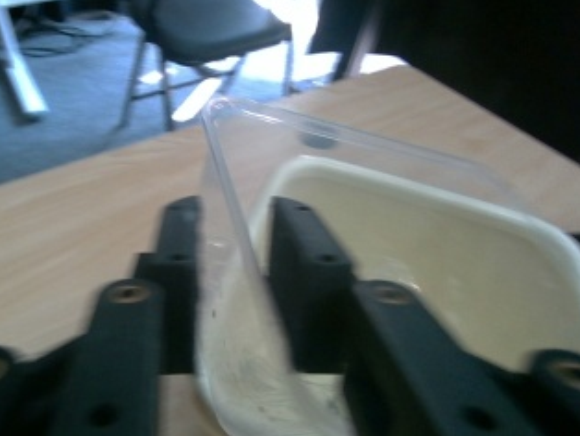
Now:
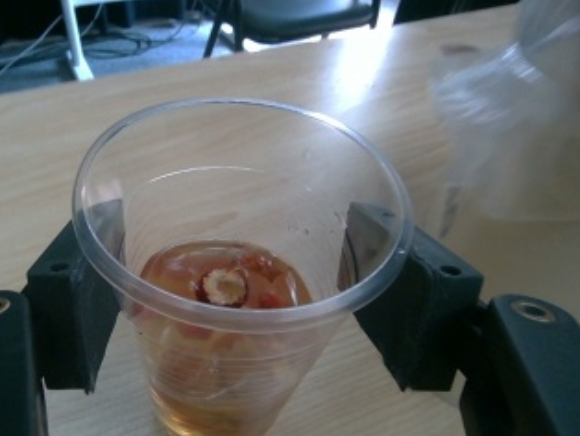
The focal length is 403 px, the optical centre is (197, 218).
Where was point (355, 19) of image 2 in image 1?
[273, 37]
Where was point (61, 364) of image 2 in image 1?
on the gripper
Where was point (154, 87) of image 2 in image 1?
[52, 194]
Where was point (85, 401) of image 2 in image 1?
out of view
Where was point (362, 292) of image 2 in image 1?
on the gripper
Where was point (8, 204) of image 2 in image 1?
out of view
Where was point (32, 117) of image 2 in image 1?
out of view
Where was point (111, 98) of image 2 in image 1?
[15, 210]
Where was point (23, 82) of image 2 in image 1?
out of view
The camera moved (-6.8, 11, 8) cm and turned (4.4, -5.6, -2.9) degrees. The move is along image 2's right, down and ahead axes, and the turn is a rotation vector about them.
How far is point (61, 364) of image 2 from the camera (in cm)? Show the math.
Match in image 1: it moves with the camera, so can't triangulate
Depth ≈ 7.8 cm
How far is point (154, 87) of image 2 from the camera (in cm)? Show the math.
Match in image 1: (52, 194)
Lens distortion: small
Without the rotation = (52, 194) rotated by (-4.4, 5.6, 2.9) degrees = (96, 219)
Shift in y = 219 - 87 = 132 px
Pixels from centre = 219 - 218 = 1 px
Depth = (focal length × move down - pixels from centre × move ahead) / shift = (403 × 11 - 1 × 8) / 132 = (4433 - 8) / 132 = 4425 / 132 = 33.5 cm
